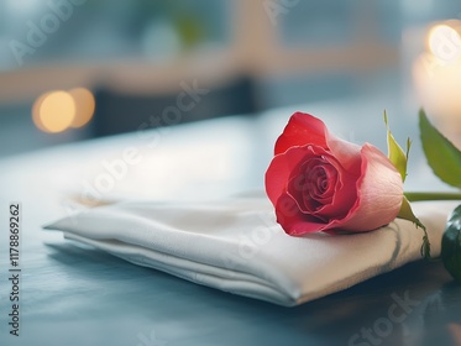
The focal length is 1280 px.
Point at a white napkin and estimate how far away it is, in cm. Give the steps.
Location: (250, 246)
Opposite edges: (46, 227), (435, 253)
Size in pixels = √((435 - 46)² + (253 - 227)²) = 390 px
Actual size ≈ 18.3 cm
Distance from the camera = focal length · actual size / size in pixels = 1280 · 18.3 / 390 = 60.1 cm
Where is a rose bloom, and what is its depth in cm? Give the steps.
Location: (330, 182)
Opposite edges: (272, 160), (398, 208)
Size in pixels = √((398 - 272)² + (208 - 160)²) = 135 px
Actual size ≈ 6.2 cm
Distance from the camera = focal length · actual size / size in pixels = 1280 · 6.2 / 135 = 58.8 cm
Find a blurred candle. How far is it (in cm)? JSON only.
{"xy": [456, 80], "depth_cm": 105.5}
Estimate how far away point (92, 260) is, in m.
0.651
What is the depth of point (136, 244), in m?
0.633
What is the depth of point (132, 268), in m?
0.632
